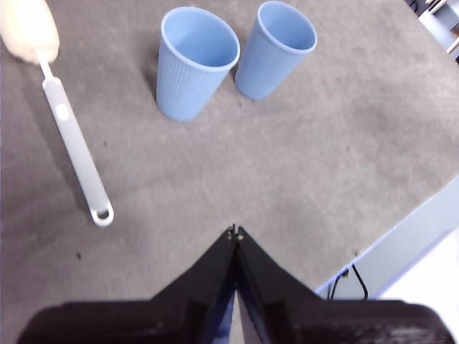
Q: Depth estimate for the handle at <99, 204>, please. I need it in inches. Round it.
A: Approximately 13 inches.
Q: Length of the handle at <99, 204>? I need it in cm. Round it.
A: Approximately 17 centimetres.
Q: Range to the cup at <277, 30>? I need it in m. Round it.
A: Approximately 0.44 metres.
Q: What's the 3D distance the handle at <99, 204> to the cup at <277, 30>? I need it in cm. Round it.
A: Approximately 32 centimetres.
